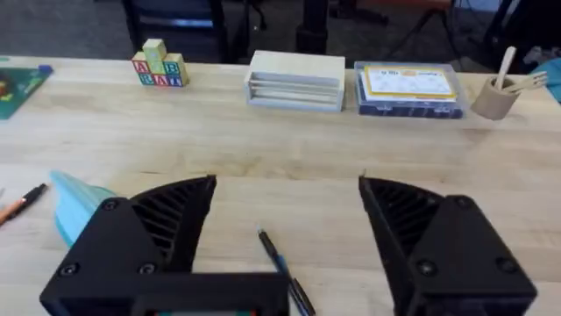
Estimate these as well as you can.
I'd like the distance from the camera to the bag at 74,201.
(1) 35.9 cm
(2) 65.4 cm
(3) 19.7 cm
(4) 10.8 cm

(1)

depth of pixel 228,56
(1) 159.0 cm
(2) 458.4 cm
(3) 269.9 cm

(1)

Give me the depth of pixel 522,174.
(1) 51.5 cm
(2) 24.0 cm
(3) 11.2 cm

(1)

